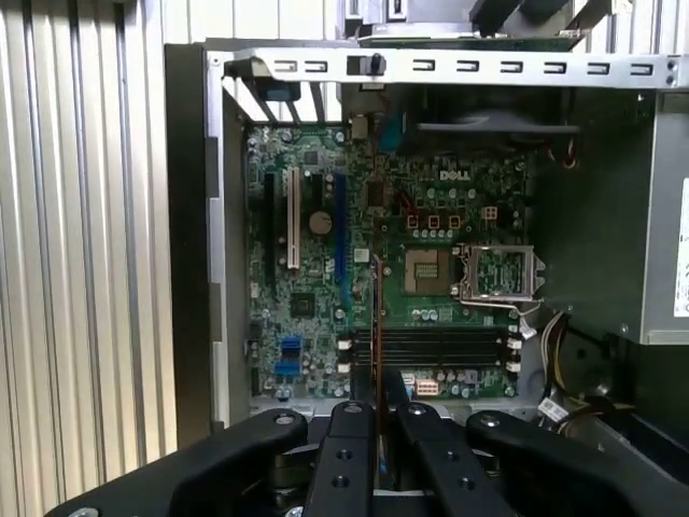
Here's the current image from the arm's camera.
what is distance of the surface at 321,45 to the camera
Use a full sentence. The surface at 321,45 appears at a camera distance of 23.0 centimetres.
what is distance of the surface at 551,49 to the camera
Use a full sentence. The surface at 551,49 appears at a camera distance of 30.6 centimetres.
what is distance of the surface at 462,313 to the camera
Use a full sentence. The surface at 462,313 appears at a camera distance of 38.1 centimetres.
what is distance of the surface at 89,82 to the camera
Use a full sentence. The surface at 89,82 appears at a camera distance of 37.4 centimetres.
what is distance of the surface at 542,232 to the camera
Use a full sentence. The surface at 542,232 appears at a camera distance of 36.1 centimetres.
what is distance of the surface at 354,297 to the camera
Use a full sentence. The surface at 354,297 appears at a camera distance of 37.8 centimetres.
